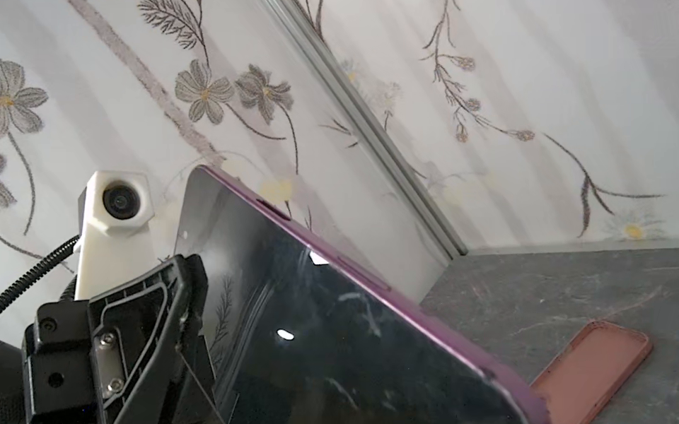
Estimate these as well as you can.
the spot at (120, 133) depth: 27.4 inches
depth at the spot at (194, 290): 7.0 inches
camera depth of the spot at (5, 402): 9.4 inches
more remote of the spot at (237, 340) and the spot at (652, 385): The spot at (652, 385)
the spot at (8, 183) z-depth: 24.0 inches
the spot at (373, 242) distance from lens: 36.0 inches
